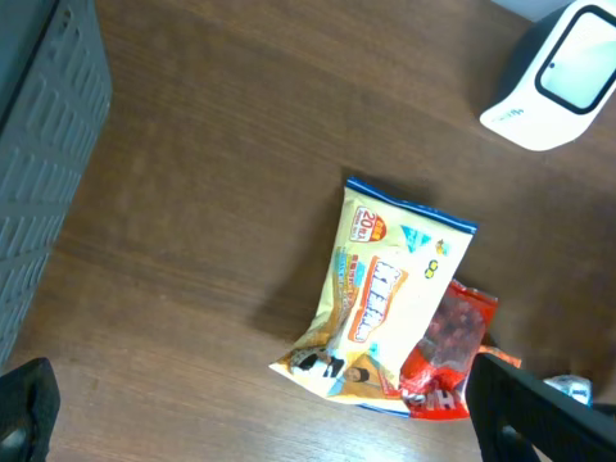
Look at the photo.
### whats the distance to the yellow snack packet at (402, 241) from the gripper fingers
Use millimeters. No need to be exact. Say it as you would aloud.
Three hundred fifty-one millimetres.

